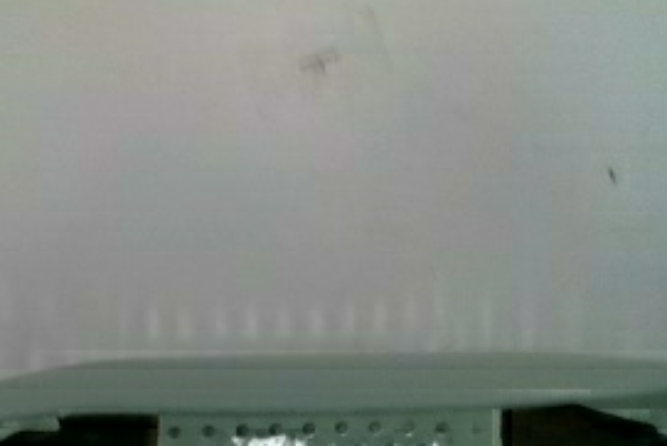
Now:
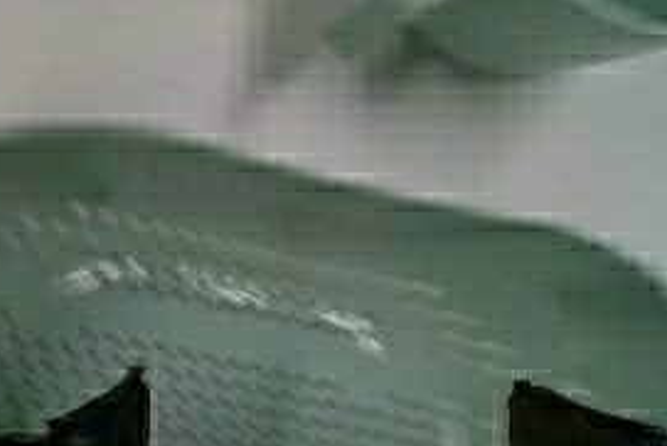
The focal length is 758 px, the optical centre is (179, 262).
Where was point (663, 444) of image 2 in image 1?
on the gripper
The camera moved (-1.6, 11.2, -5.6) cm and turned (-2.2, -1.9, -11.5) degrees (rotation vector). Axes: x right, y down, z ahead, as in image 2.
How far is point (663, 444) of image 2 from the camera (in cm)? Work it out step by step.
Match in image 1: it moves with the camera, so can't triangulate
Depth by eye: about 12.6 cm
